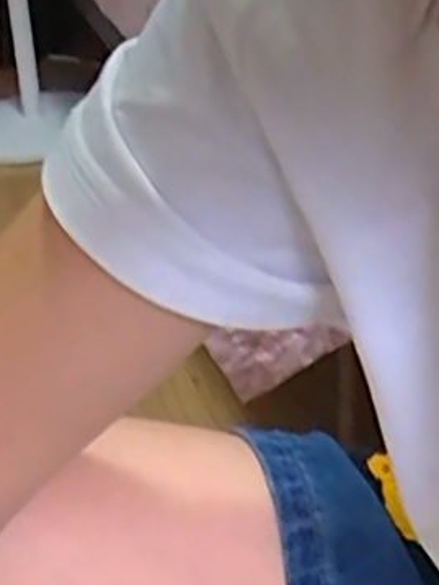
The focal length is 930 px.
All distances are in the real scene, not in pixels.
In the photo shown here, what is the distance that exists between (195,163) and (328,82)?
0.143 ft

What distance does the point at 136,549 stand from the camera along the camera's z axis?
14.85 inches

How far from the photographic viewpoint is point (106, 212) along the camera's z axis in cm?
25.4

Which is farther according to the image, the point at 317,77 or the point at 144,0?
the point at 144,0

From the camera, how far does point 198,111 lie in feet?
0.766

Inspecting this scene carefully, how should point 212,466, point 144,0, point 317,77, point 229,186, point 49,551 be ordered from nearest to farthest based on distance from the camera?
point 317,77, point 229,186, point 49,551, point 212,466, point 144,0

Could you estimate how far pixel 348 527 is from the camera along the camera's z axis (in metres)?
0.407

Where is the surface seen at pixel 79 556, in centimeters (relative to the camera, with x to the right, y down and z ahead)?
(-5.5, 10.3, 37.0)

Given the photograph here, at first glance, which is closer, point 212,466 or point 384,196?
point 384,196

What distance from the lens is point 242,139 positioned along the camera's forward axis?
235 millimetres

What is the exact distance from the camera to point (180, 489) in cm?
39.7

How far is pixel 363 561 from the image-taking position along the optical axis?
0.399 meters

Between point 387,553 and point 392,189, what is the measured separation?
0.218 metres

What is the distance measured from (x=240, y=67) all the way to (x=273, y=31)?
0.038 ft

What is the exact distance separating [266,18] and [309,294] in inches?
3.56

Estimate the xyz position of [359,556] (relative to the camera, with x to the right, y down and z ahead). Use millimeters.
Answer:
(56, 107, 400)

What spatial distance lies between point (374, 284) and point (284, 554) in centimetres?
18.5

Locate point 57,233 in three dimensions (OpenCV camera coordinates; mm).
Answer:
(-50, -18, 282)

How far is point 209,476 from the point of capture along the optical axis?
406 millimetres

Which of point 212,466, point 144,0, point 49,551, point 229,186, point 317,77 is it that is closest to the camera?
point 317,77

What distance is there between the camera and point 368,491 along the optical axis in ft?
1.384

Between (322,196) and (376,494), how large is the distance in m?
0.226

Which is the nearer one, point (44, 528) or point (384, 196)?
point (384, 196)
